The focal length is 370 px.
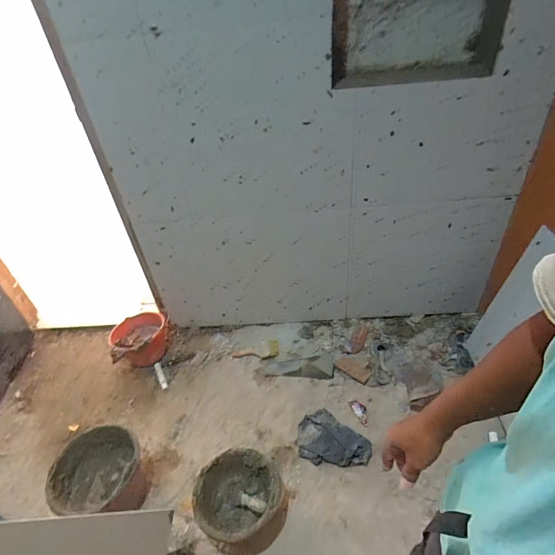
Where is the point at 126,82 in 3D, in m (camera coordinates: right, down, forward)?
(-0.498, -0.642, 1.230)

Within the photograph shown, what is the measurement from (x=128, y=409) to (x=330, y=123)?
136.3 cm

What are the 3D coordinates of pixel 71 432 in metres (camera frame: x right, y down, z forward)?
(-0.833, 0.628, 1.509)

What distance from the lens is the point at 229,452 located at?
1.18m

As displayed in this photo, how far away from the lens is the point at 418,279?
157.9 cm

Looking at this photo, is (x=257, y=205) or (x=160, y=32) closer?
(x=160, y=32)

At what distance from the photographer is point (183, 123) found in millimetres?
1258

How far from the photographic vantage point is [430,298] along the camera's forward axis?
1638 millimetres

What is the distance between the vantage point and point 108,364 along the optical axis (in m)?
1.76

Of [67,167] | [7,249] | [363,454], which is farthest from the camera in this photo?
[7,249]

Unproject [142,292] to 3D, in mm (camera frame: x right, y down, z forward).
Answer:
(-729, 79, 2017)

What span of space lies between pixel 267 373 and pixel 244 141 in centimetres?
92.5

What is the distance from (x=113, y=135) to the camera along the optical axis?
1.29 meters

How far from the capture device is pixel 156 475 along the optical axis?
134.7cm

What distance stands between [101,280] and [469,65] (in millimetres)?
1868

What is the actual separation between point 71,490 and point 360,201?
1.36m

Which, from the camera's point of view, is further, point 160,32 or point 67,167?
point 67,167

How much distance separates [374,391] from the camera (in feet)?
4.93

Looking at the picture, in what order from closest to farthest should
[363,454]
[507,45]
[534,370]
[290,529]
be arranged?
[534,370], [507,45], [290,529], [363,454]

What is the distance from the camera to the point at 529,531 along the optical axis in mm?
261

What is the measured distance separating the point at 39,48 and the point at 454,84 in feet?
4.25

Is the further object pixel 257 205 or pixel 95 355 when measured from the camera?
pixel 95 355

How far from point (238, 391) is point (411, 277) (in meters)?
0.88
